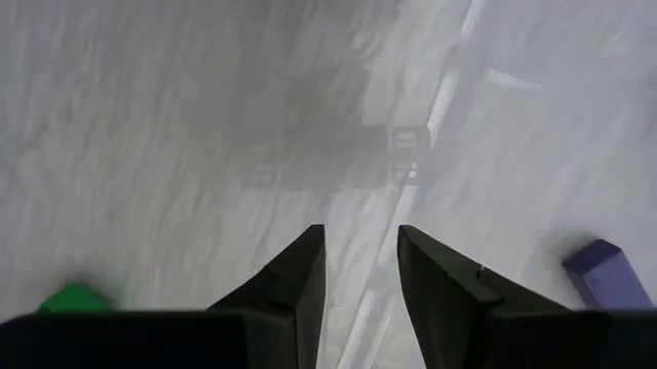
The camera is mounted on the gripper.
If this photo were rotated 90 degrees clockwise, would the purple block near column 608, row 271 end up nearer the bottom or top?
=> bottom
Nudge the green block near column 75, row 298 a little leftward in the picture: are the purple block near column 608, row 271 and the green block near column 75, row 298 then closer together or further apart?
=> further apart
